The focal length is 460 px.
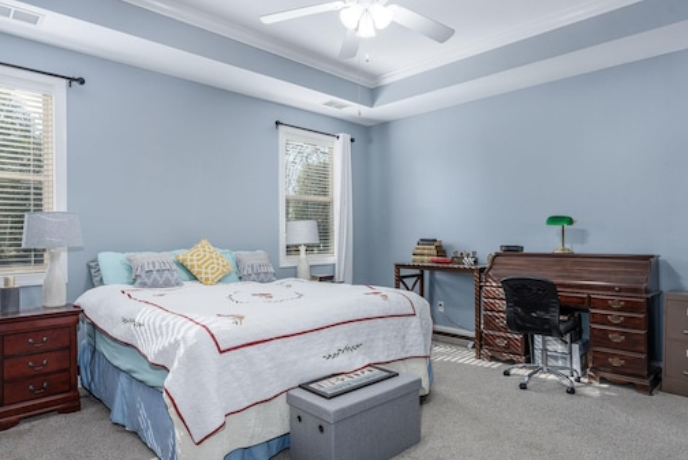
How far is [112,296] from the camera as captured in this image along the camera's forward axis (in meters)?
3.01

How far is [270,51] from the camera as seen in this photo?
426 centimetres

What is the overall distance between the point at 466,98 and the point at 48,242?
4.10 m

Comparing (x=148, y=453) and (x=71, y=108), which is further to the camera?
(x=71, y=108)

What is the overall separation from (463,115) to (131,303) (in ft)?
12.9

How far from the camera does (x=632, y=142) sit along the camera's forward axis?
13.0 feet

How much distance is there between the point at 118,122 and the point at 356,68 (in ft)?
8.18

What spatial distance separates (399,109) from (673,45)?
262 cm

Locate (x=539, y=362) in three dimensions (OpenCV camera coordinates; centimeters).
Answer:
(172, 117, 399)

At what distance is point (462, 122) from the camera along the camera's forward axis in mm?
5141

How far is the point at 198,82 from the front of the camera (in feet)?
14.3

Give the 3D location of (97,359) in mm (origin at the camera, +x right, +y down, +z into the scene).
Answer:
(-1727, 910, 3178)

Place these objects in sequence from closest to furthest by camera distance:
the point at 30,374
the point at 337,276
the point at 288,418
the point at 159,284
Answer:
the point at 288,418, the point at 30,374, the point at 159,284, the point at 337,276

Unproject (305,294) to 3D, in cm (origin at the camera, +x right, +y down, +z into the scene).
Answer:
(-27, 44, 313)

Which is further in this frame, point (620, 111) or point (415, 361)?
point (620, 111)

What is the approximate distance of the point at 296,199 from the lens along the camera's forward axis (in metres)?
5.30

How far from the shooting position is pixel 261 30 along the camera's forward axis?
4033 mm

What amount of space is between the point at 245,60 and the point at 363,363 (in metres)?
2.85

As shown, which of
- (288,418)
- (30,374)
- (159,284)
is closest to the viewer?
(288,418)

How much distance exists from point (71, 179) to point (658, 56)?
486cm

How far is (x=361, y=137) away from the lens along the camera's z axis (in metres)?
6.07

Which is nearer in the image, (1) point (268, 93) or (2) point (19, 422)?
(2) point (19, 422)

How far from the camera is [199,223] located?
171 inches
